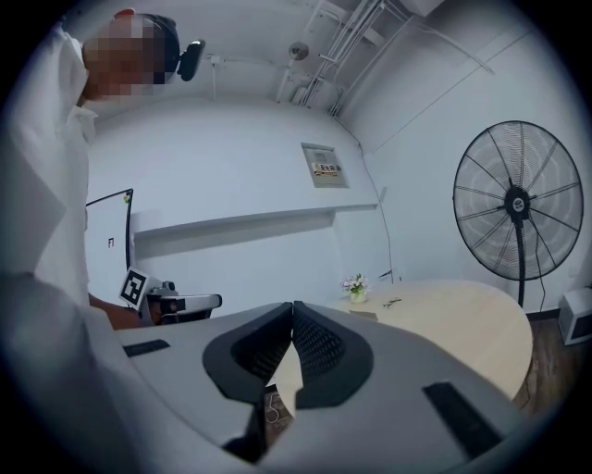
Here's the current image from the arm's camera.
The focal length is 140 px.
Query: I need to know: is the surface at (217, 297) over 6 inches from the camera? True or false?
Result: true
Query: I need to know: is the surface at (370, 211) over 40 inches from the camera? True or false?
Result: true
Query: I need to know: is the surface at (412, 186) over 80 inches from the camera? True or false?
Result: false
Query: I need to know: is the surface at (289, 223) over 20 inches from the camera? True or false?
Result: true
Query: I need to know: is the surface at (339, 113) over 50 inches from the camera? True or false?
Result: true
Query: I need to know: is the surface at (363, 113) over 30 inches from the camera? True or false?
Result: true
